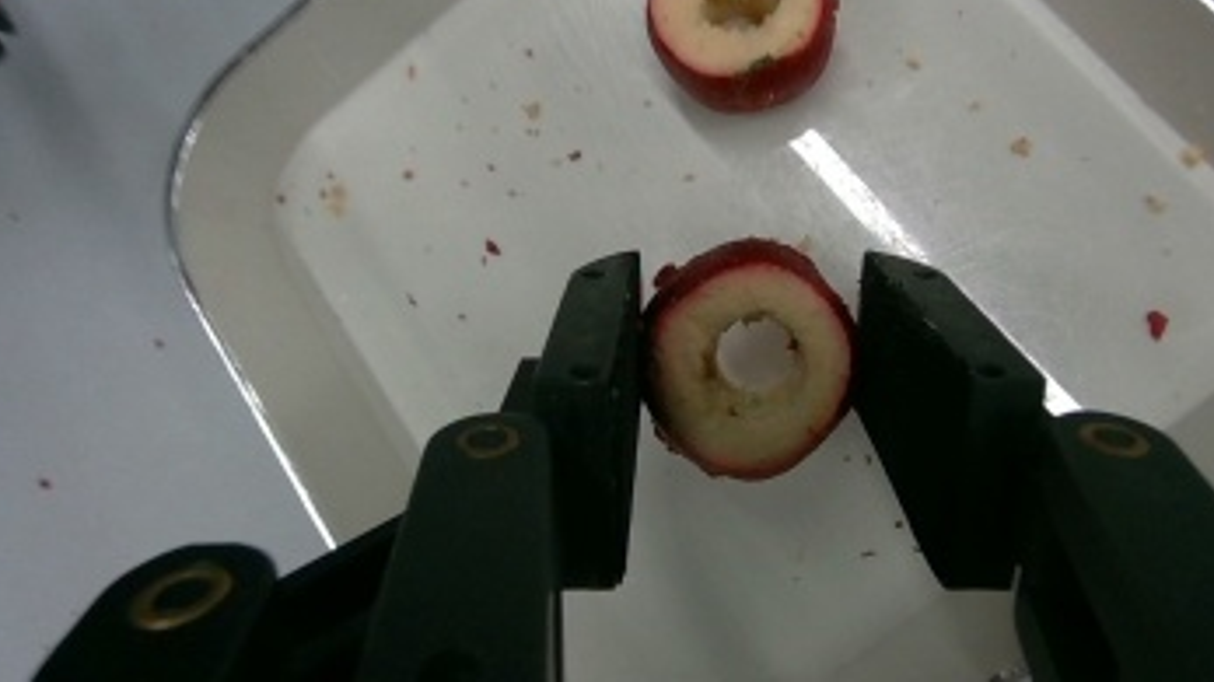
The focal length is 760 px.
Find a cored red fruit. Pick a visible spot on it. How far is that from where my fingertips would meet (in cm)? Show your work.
Where the fingertips would meet: at (744, 305), depth ≈ 11.2 cm
Cored red fruit: at (743, 421), depth ≈ 8.7 cm
Ahead = object depth - fingertip depth = 8.7 - 11.2 = -2.5 cm
Right of the fingertips ≈ -0.2 cm
Down from the fingertips ≈ 1.2 cm
Distance = √(ahead² + right² + down²) = √((-2.5)² + (-0.2)² + 1.2²) = 2.8 cm
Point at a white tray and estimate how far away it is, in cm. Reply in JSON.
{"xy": [1054, 134], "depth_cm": 11.9}
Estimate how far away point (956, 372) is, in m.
0.07
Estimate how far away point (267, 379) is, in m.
0.13
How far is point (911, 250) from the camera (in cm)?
12.2
